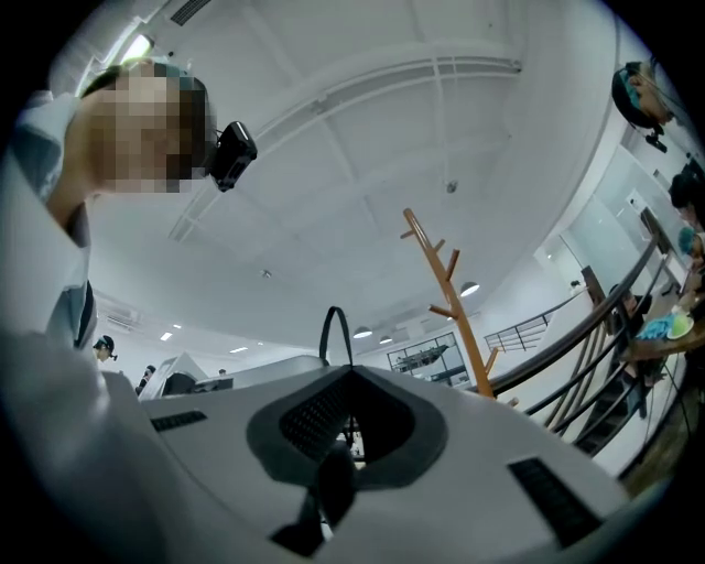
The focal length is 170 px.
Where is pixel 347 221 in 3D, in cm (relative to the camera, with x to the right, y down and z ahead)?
(-9.0, -101.4, 270.3)

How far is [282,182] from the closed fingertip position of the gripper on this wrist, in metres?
2.443

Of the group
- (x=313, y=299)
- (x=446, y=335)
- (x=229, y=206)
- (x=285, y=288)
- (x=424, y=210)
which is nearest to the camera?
(x=229, y=206)

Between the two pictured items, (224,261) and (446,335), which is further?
(446,335)

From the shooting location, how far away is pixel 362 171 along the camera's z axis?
2032 mm

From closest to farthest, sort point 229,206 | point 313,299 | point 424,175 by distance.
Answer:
point 229,206 < point 424,175 < point 313,299

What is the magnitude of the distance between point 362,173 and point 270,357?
19.503 feet

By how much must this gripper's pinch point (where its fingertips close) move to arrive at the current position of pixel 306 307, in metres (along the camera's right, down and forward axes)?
(-1.129, 0.587, 3.875)

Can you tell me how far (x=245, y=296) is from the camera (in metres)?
2.905

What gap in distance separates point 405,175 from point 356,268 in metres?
2.095

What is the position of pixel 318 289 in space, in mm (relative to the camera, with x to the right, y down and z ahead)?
(-820, 174, 3951)

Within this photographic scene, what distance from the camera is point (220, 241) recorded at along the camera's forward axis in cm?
219.3

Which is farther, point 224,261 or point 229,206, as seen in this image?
point 224,261

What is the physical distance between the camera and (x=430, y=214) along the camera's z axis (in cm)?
284.5

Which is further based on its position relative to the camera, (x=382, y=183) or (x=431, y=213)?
(x=431, y=213)

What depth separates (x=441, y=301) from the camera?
214.80 inches

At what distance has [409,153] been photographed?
187.9cm

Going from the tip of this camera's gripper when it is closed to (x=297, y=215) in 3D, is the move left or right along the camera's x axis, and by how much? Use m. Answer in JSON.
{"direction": "left", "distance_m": 0.839}

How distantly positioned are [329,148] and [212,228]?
204.9cm

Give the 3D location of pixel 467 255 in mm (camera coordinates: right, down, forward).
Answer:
(3035, -715, 3857)

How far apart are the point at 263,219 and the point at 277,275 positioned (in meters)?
1.296

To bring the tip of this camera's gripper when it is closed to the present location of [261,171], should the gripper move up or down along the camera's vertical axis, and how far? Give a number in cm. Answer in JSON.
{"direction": "up", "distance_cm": 143.7}

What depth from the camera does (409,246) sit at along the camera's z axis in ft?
11.268

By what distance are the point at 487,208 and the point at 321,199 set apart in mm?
3325

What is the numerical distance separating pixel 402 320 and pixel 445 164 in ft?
16.508

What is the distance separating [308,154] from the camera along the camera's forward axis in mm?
1705

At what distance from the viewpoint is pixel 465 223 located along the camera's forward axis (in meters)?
3.053
